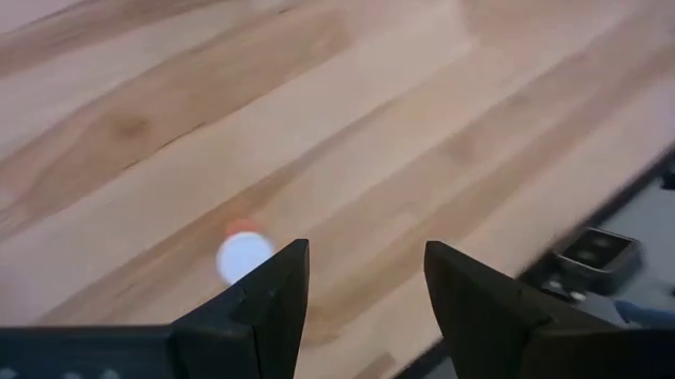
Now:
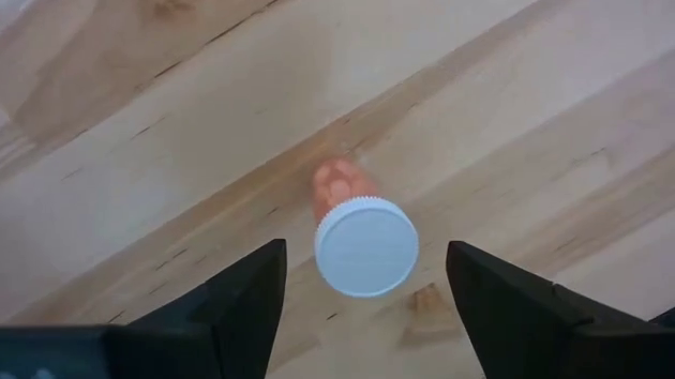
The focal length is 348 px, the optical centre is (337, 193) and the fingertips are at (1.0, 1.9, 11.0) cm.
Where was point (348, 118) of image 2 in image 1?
[251, 188]
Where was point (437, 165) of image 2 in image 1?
[306, 217]
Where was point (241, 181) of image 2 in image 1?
[175, 234]
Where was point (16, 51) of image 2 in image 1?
[28, 159]
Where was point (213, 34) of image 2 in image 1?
[165, 142]
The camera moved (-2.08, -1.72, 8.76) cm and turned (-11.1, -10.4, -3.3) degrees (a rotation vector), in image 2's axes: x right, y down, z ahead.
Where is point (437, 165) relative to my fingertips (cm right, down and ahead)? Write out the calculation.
In image 1: (306, 217)
Lens distortion: small
Corrected for the turn = (306, 217) rotated by (11.1, 10.4, 3.3) degrees = (370, 149)
Parallax in x = 370 - 437 = -67 px
Pixels from centre = 370 - 337 = 33 px
Depth = (focal length × move right - pixels from centre × move ahead) / parallax = (348 × (-2.08) - 33 × 8.76) / (-67) = (-723.84 - 289.08) / (-67) = -1012.92 / (-67) = 15.1 cm
Right of the camera = (x - centre x) × depth / focal length = (437 - 337) × 15.1 / 348 = 4.3 cm
Down from the camera = (y - centre y) × depth / focal length = (165 - 193) × 15.1 / 348 = -1.2 cm
From the fingertips = (right, down, depth) - fingertips = (4.3, -1.2, 15.1) - (1.0, 1.9, 11.0) = (3.3, -3.1, 4.1) cm
Between the fingers? no
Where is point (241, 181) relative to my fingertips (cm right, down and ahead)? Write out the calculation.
In image 1: (175, 234)
Lens distortion: small
Corrected for the turn = (175, 234) rotated by (11.1, 10.4, 3.3) degrees = (247, 159)
Parallax in y = 159 - 181 = -22 px
Pixels from centre = 159 - 193 = -34 px
Depth = (focal length × move down - pixels from centre × move ahead) / parallax = (348 × (-1.72) - (-34) × 8.76) / (-22) = (-598.56 - (-297.84)) / (-22) = -300.72 / (-22) = 13.7 cm
Right of the camera = (x - centre x) × depth / focal length = (241 - 337) × 13.7 / 348 = -3.8 cm
Down from the camera = (y - centre y) × depth / focal length = (181 - 193) × 13.7 / 348 = -0.5 cm
From the fingertips = (right, down, depth) - fingertips = (-3.8, -0.5, 13.7) - (1.0, 1.9, 11.0) = (-4.8, -2.4, 2.7) cm
Between the fingers? no
